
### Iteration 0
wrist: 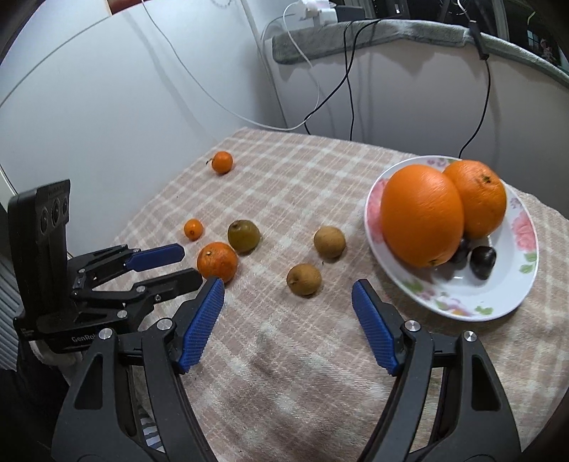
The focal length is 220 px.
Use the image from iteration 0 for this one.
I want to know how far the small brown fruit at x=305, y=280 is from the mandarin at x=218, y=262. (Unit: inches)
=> about 3.1 in
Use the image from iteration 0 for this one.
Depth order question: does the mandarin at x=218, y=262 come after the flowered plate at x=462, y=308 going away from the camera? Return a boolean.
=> true

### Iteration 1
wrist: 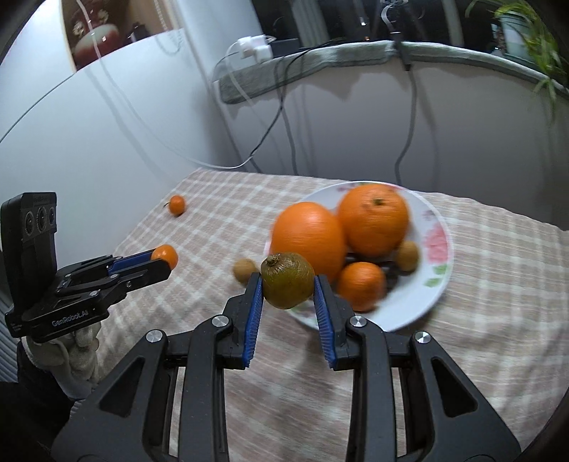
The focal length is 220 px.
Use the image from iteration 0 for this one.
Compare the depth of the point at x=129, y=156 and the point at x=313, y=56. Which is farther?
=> the point at x=313, y=56
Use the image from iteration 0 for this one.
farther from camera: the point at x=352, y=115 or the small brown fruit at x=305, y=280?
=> the point at x=352, y=115
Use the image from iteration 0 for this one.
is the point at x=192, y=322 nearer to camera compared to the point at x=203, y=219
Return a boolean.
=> true
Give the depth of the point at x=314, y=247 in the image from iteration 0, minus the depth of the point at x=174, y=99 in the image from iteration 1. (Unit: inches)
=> -8.9 in
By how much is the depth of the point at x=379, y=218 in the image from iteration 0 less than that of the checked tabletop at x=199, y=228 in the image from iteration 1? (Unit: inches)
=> 7.0 in
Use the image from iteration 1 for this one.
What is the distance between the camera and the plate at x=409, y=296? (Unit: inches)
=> about 5.9 in
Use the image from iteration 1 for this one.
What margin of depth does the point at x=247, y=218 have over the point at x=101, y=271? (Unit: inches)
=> about 6.5 in
